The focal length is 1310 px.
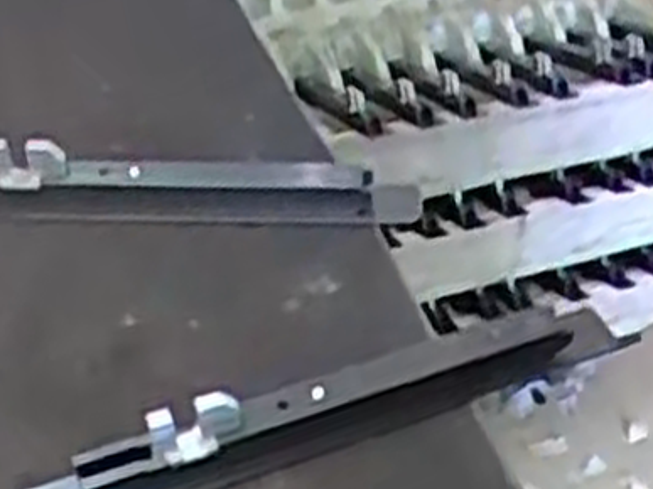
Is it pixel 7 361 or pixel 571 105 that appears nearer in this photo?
pixel 7 361

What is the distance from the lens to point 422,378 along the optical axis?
44.2 cm

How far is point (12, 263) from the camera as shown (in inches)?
20.37

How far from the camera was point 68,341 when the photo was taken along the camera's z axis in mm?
493

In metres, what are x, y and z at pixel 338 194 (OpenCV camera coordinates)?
(0.005, -0.020, 0.525)

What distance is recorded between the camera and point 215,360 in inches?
18.79

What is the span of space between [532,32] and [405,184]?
0.237 meters

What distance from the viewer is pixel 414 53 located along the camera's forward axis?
4.071 ft

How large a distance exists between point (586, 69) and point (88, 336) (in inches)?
29.22

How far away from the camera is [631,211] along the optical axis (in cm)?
119.7

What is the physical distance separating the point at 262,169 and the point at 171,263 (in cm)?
5.3

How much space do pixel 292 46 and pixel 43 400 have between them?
0.790 meters

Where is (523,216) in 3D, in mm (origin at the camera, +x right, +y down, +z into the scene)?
(175, -25, 1156)

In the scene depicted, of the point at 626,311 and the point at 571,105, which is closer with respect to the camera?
the point at 571,105

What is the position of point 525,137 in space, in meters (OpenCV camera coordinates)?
(0.173, -0.093, 1.135)

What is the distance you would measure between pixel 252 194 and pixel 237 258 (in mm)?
28

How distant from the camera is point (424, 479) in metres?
0.434

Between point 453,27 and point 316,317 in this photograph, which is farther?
point 453,27

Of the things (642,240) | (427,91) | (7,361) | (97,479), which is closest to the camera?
(97,479)

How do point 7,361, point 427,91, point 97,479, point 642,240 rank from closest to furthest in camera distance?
point 97,479 < point 7,361 < point 427,91 < point 642,240

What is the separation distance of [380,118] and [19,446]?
2.185 ft

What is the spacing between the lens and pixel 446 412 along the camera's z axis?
44.7cm

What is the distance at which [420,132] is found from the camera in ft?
3.544
